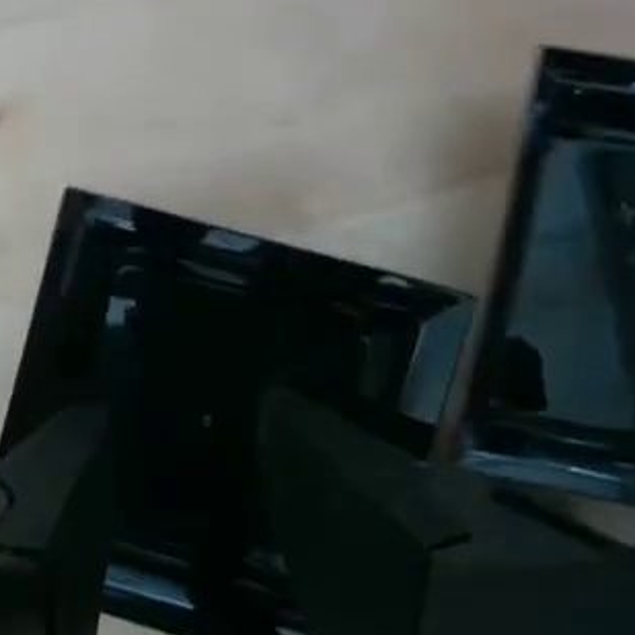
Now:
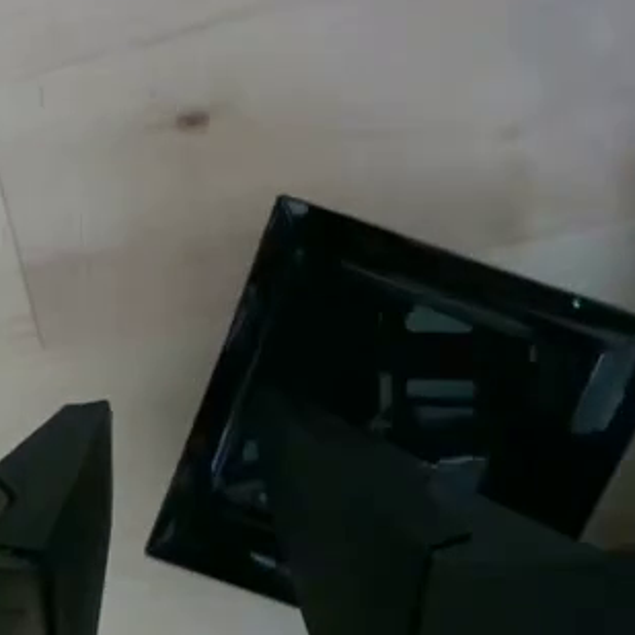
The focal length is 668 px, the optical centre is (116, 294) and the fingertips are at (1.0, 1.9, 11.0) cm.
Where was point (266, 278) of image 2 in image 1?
[63, 266]
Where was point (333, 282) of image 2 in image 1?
[133, 268]
